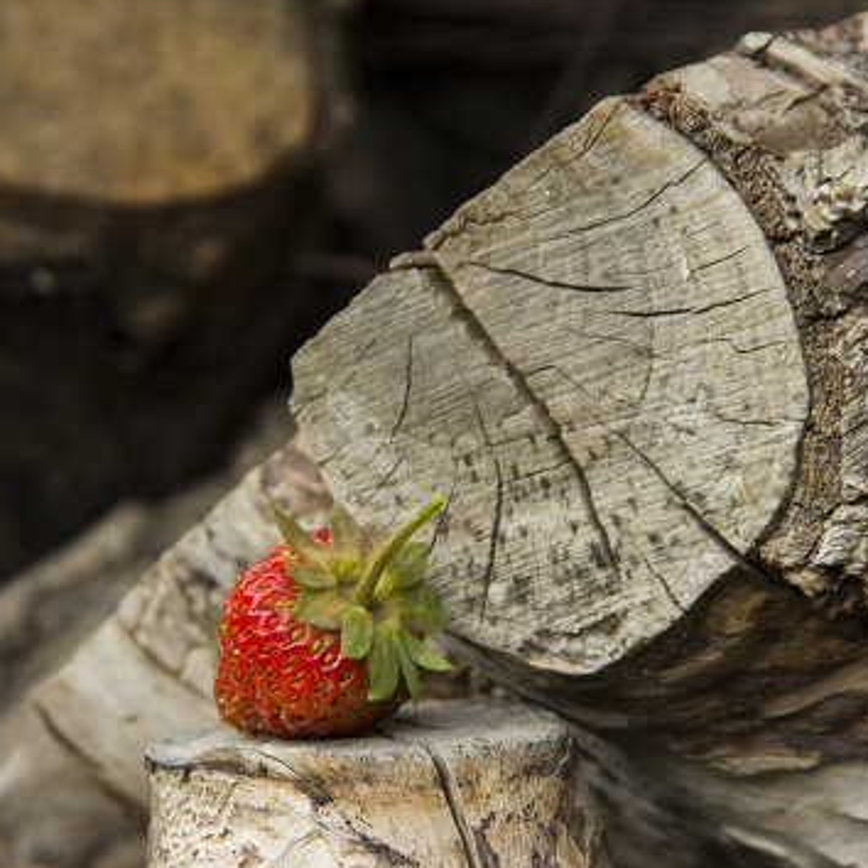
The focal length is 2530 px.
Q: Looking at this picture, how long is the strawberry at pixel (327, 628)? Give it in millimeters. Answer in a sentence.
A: Judging from the image, the strawberry at pixel (327, 628) is about 39mm long.
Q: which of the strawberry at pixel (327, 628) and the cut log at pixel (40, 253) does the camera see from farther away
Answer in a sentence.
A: Of the two, the strawberry at pixel (327, 628) and the cut log at pixel (40, 253), the farther is the cut log.
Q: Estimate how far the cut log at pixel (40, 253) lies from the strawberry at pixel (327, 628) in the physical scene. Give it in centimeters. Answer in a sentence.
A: The vector from the strawberry at pixel (327, 628) to the cut log at pixel (40, 253) has a length of 20cm.
